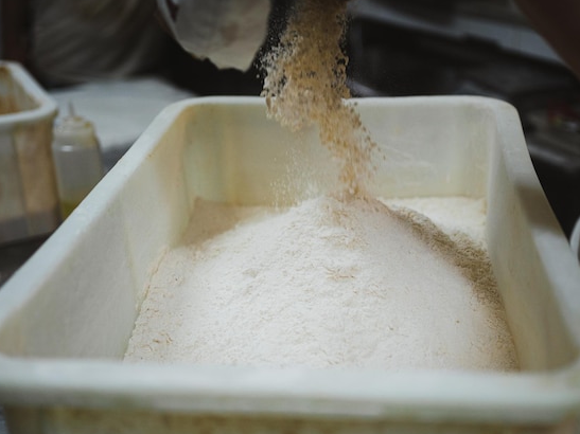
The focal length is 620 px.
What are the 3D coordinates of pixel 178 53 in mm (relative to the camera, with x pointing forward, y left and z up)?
(2597, 466, 686)

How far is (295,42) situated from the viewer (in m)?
0.85

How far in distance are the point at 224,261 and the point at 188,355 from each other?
0.66 ft

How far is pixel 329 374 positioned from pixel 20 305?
244mm

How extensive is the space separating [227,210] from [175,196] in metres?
0.13

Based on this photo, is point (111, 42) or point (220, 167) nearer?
point (220, 167)

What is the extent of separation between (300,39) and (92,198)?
370mm

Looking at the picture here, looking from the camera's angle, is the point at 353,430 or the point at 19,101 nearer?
the point at 353,430

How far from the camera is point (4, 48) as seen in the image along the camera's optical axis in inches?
95.6

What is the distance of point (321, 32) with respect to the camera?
84 cm

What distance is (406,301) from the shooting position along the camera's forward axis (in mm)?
694

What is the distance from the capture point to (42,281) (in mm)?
509

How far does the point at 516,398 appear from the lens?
0.38m

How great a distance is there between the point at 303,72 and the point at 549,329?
1.68 feet

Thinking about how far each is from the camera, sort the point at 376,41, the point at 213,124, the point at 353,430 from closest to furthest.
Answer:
the point at 353,430
the point at 213,124
the point at 376,41

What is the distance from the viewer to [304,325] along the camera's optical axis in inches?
25.4

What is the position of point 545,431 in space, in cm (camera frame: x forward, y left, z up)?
(41, -17, -14)

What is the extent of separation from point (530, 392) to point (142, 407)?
0.80 feet

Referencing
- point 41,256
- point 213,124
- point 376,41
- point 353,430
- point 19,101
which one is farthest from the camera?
point 376,41

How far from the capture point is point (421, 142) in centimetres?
103

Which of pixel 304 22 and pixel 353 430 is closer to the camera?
pixel 353 430

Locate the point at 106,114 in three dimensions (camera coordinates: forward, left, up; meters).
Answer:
(2.03, 0.60, 0.33)

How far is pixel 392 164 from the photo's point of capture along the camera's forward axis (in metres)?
1.04
